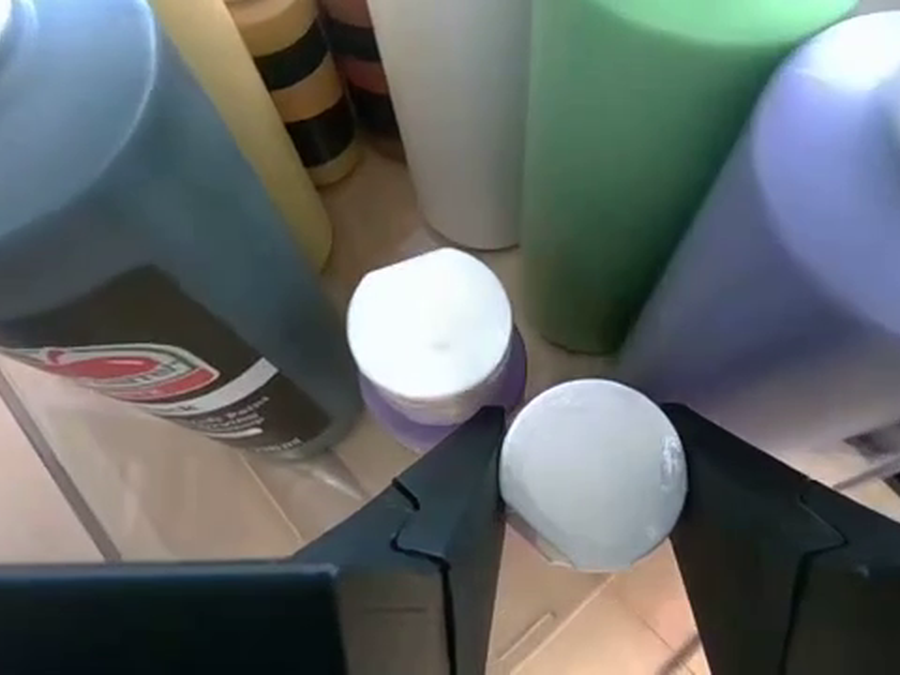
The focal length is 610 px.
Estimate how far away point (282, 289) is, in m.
0.12
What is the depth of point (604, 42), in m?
0.09
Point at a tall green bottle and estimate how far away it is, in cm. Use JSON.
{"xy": [649, 66], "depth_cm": 8.8}
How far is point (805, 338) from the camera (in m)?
0.08
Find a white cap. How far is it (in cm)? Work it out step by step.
Pixel: (591, 471)
Endpoints: (534, 398), (654, 548)
Apparent span = sqrt((654 - 534)^2 + (548 - 398)^2) = 192 px
Real span ≈ 2.6 cm
Depth = focal length * real span / apparent span = 610 * 2.6 / 192 = 8.3 cm
